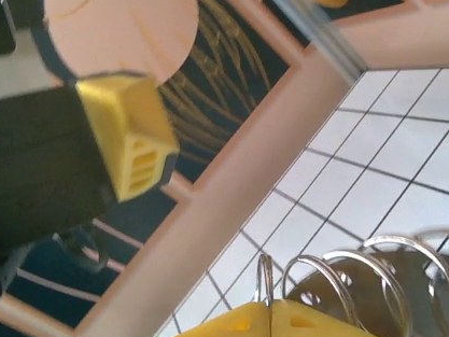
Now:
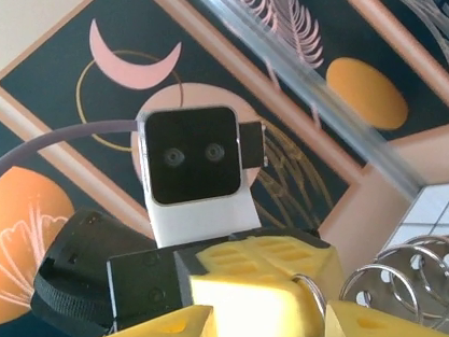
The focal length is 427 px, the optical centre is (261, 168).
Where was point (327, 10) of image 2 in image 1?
out of view
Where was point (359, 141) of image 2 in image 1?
[302, 19]
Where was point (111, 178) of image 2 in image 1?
hidden
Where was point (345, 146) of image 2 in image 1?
[287, 24]
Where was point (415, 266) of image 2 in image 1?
moved
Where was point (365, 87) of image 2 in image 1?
out of view
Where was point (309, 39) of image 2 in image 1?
out of view
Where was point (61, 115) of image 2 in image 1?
out of view
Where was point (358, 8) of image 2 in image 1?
out of view
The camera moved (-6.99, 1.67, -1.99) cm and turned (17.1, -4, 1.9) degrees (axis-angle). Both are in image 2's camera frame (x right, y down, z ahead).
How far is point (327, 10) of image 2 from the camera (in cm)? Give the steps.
Same point in image 1: out of view, so can't triangulate
Depth by eye ≈ 68.9 cm
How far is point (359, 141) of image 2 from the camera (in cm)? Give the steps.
Same point in image 1: (302, 19)
Lens distortion: small
Without the rotation = (302, 19) rotated by (-17.1, 4, -1.9) degrees = (327, 150)
Parallax in x = 327 − 359 = -32 px
Pixels from centre = 327 − 261 = 66 px
Depth = (focal length × move right − pixels from centre × move ahead) ÷ parallax = (427 × (-6.99) − 66 × (-1.99)) ÷ (-32) = (-2984.73 − (-131.34)) ÷ (-32) = -2853.39 ÷ (-32) = 89.2 cm
